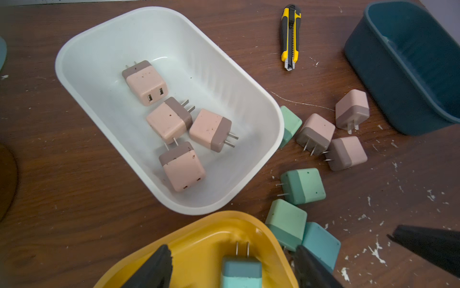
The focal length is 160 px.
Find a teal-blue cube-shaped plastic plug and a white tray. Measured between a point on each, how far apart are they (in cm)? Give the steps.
Teal-blue cube-shaped plastic plug: pixel (320, 242), depth ~ 18.8 cm
White tray: pixel (152, 34), depth ~ 23.5 cm
Difference across the image ~ 33.9 cm
Depth difference = 23.5 - 18.8 = 4.7 cm
Total distance = sqrt(difference across the image**2 + depth difference**2) = sqrt(33.9**2 + 4.7**2) = 34.2 cm
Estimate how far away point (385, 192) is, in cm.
25.1
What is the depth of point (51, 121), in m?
0.214
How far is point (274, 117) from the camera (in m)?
0.193
